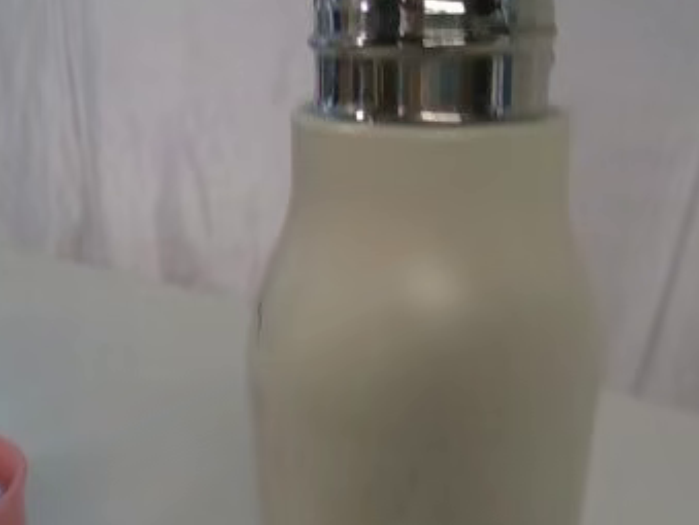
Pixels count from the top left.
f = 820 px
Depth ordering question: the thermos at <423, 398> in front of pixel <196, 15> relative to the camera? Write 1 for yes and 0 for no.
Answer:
1
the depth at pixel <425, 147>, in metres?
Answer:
0.124
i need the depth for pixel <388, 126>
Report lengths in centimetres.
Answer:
12.7
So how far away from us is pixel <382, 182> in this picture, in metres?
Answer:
0.127
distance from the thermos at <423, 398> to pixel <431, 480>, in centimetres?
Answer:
1.5
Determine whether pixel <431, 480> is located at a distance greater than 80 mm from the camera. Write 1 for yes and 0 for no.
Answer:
1
